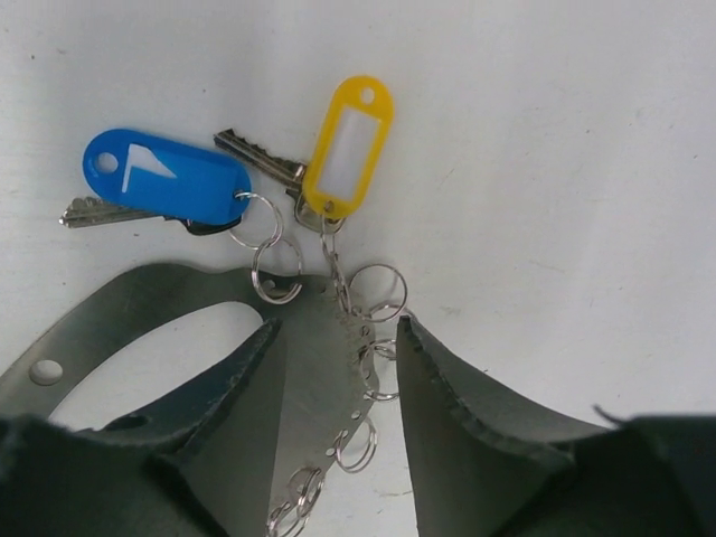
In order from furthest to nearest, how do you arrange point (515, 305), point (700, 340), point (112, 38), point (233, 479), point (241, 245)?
point (700, 340)
point (515, 305)
point (241, 245)
point (112, 38)
point (233, 479)

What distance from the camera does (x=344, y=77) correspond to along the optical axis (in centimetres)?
16.1

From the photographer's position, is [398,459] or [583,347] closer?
[398,459]

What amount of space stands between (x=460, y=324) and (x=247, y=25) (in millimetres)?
146

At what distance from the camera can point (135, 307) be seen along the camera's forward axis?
0.515ft

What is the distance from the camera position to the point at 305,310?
0.600 ft

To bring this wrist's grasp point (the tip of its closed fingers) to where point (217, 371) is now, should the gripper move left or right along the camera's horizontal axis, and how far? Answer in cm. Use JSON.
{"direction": "left", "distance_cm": 2.4}

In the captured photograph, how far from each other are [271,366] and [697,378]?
12.34 inches

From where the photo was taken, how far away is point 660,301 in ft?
0.88

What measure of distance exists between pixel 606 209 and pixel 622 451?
0.729 feet

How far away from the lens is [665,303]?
271 millimetres

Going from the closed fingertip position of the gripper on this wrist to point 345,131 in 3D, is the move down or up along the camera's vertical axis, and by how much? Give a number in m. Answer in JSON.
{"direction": "up", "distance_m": 0.066}

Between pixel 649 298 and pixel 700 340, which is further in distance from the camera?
pixel 700 340

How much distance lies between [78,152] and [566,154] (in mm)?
186

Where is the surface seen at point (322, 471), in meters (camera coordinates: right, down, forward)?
(-0.016, 0.090, 0.213)

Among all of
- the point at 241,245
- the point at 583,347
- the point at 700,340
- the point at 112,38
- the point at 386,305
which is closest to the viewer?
the point at 112,38

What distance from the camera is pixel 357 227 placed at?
181 millimetres

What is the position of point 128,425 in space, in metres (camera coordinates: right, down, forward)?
(-0.035, 0.024, 0.072)

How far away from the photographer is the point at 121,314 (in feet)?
0.51

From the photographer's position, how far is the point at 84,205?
14.2cm

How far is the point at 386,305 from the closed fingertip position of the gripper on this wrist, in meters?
0.05

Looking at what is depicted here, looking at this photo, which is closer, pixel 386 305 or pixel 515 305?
pixel 386 305

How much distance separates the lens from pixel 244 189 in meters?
0.16

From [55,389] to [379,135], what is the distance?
0.456 feet

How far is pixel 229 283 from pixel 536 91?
14.1 centimetres

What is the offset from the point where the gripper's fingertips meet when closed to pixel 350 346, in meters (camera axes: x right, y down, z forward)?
(0.003, 0.013, 0.048)

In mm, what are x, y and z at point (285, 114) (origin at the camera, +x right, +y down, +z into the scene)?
(-24, -50, 158)
